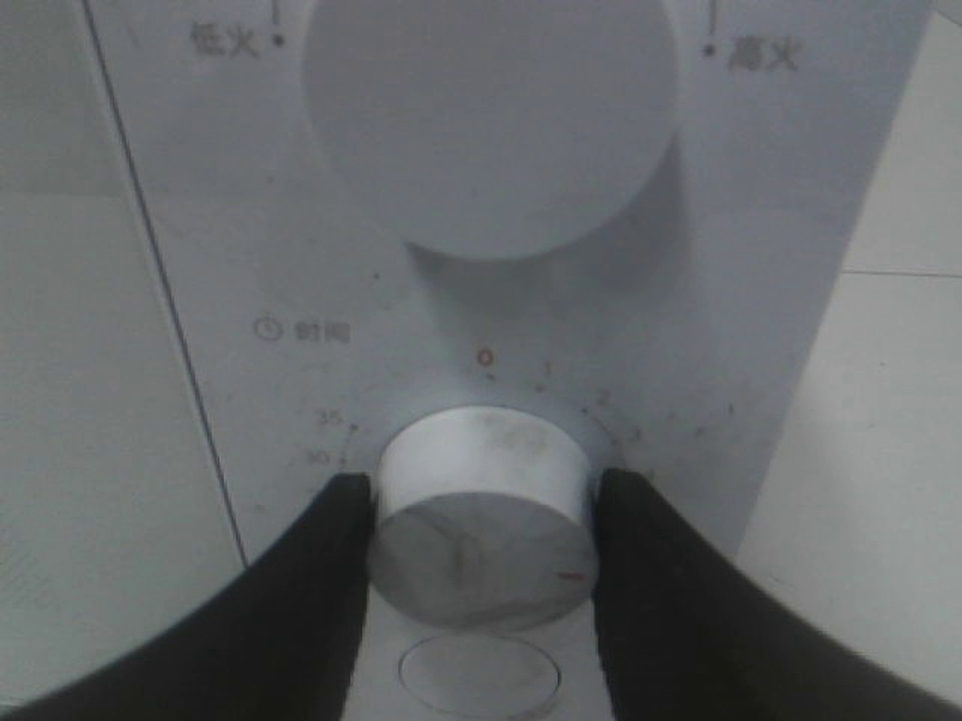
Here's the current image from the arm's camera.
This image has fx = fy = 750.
If a sonar at the camera pinged, whose echo would come back first, the round button at pixel x=477, y=672 or the power knob at pixel x=490, y=119? Return JSON.
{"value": "the power knob"}
If they were exactly equal in size, which would fill less of the frame: the round button at pixel x=477, y=672 or the power knob at pixel x=490, y=119? Return JSON.
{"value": "the round button"}
